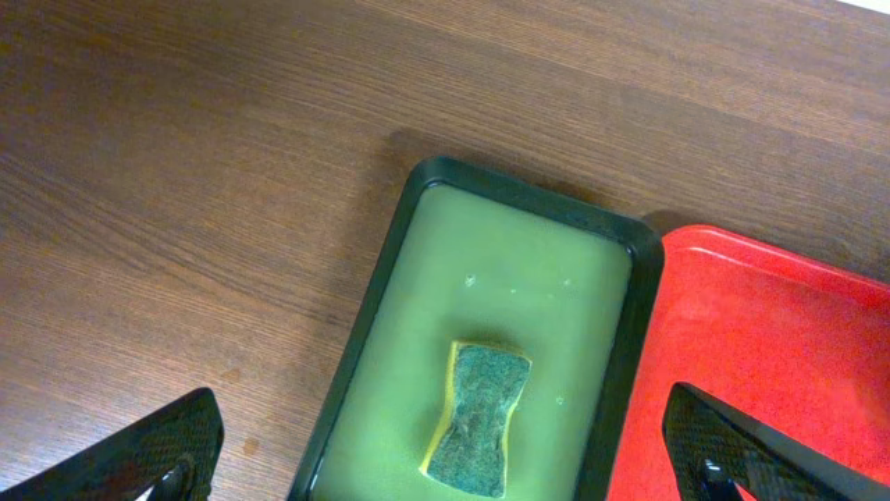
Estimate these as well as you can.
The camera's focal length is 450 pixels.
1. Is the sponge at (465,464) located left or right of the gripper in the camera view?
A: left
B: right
B
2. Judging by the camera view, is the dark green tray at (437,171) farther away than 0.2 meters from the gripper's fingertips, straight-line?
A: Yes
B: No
A
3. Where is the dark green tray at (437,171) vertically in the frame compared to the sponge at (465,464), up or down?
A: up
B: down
A
